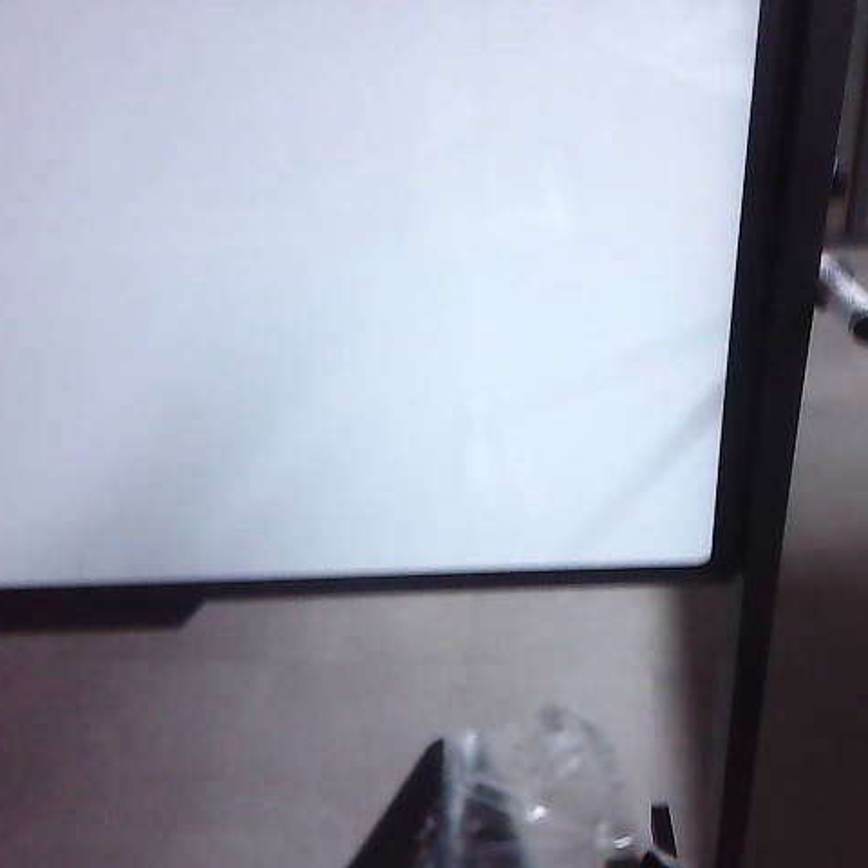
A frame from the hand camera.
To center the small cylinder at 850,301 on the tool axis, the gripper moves 16.1 centimetres to the right and 7.9 centimetres down.
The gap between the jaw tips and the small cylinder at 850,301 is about 37.5 centimetres.
